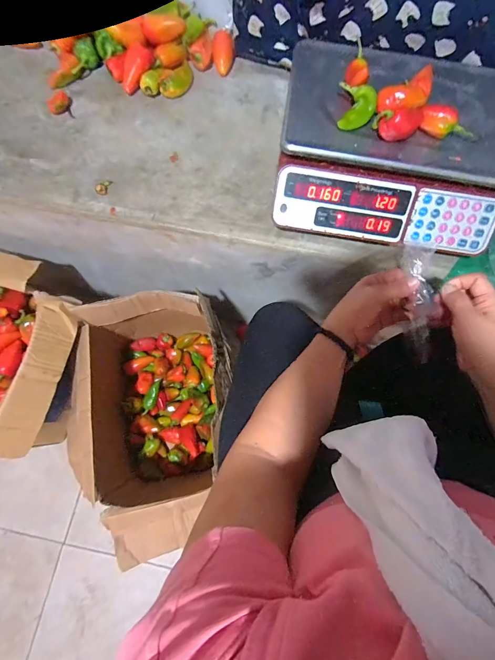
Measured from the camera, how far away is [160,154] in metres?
0.57

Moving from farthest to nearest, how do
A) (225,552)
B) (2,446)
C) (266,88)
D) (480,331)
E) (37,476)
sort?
(37,476) → (266,88) → (2,446) → (480,331) → (225,552)

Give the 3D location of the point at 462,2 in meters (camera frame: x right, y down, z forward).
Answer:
(0.324, -0.494, 0.470)

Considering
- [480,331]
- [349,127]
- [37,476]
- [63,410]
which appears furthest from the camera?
[37,476]

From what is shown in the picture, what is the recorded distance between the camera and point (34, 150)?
0.55 meters

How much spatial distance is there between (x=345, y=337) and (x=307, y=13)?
525 mm

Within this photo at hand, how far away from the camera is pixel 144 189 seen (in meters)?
0.54

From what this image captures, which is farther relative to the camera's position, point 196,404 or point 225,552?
point 196,404

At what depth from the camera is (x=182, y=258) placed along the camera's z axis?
0.62 m

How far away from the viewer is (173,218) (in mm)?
530

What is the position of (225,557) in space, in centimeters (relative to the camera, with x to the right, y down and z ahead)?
(-1.4, 13.9, 19.1)

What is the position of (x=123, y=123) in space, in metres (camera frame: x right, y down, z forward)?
(-0.230, -0.384, 0.580)

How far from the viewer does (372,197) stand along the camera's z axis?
48.2 centimetres

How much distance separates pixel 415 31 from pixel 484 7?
9.3 centimetres

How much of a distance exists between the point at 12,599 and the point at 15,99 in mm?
1124

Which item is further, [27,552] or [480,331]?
[27,552]

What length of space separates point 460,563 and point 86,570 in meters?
1.01

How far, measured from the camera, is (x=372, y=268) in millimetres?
535

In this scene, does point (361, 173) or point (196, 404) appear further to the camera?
point (196, 404)

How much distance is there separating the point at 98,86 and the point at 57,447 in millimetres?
903

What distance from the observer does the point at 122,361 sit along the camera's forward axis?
857mm

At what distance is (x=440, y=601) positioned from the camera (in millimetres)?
128

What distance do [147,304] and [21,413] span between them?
31.0 centimetres
